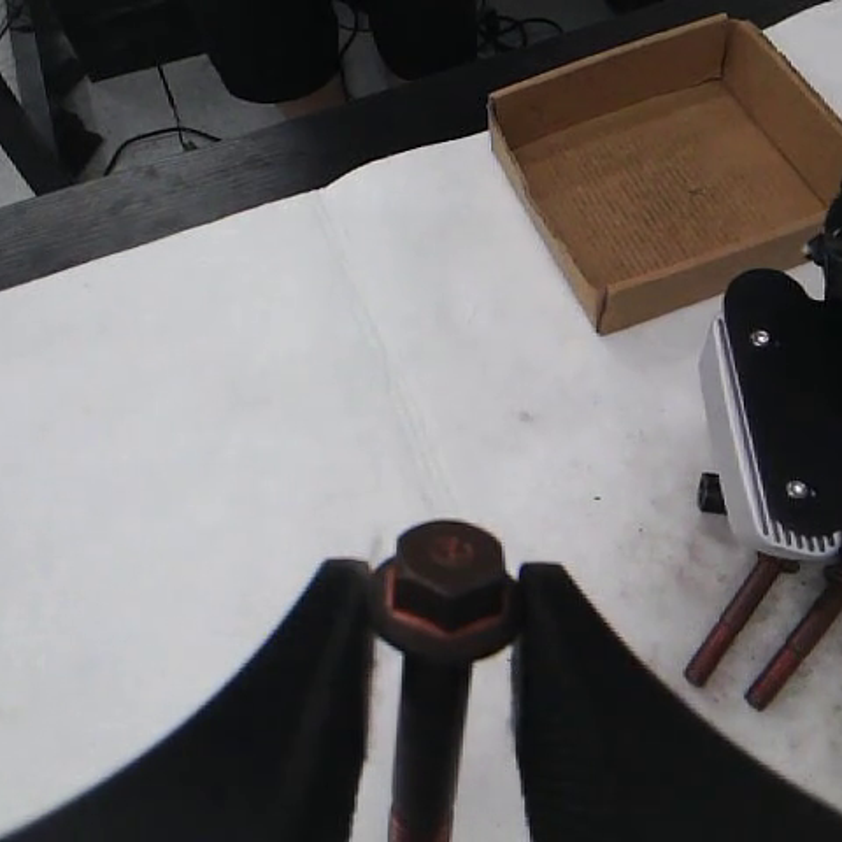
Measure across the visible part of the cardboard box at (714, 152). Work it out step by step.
Real span ≈ 16.8 cm
Edge pixels: (533, 220), (830, 109)
Span in pixels = √((830 - 533)² + (220 - 109)²) = 317 px
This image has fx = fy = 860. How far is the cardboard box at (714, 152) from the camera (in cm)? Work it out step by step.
Depth = focal length × real span / span in pixels = 860 × 16.8 / 317 = 45.6 cm
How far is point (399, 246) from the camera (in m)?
0.488
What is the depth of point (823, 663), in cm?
35.6
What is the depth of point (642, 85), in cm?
52.0
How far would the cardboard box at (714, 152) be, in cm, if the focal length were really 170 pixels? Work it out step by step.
Depth = focal length × real span / span in pixels = 170 × 16.8 / 317 = 9.0 cm
